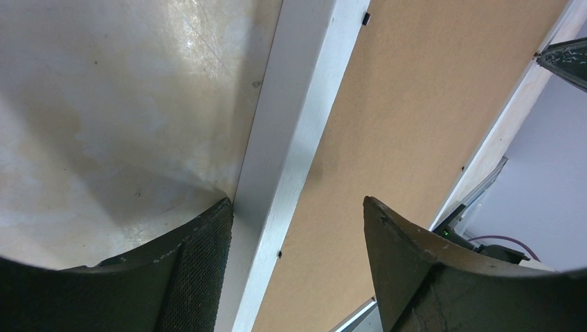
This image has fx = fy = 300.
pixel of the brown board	(401,131)
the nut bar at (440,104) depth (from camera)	not in view
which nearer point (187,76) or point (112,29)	point (112,29)
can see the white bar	true
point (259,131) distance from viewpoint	12.9 centimetres
